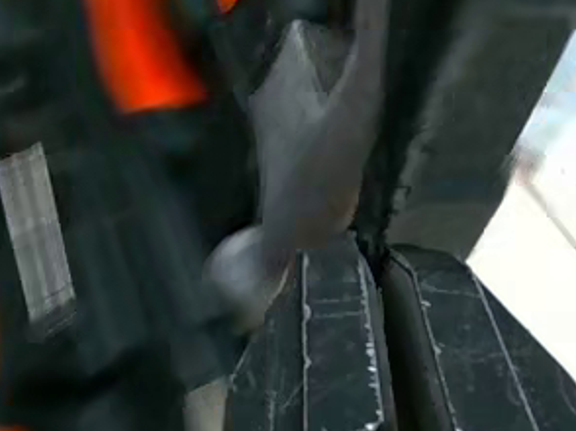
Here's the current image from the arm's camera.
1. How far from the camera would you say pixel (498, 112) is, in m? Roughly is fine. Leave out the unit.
0.12
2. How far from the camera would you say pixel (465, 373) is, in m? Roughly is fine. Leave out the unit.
0.07
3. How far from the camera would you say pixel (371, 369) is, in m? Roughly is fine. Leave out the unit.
0.07
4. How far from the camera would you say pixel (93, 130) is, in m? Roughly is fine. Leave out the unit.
0.23
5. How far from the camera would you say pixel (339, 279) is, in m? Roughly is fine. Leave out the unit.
0.09
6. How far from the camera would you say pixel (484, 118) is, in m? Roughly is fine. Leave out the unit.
0.12
